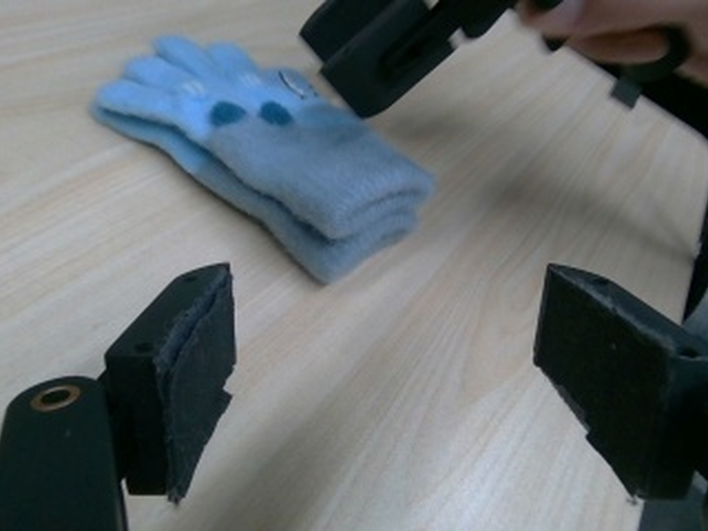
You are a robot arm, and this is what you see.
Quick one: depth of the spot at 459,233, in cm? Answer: Around 21.8 cm
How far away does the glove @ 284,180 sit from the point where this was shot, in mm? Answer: Around 165 mm
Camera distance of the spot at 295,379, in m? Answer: Around 0.151 m
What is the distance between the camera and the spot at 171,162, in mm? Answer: Around 187 mm
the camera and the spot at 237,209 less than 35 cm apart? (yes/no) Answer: Yes
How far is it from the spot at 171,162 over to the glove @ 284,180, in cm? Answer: Around 5.4 cm
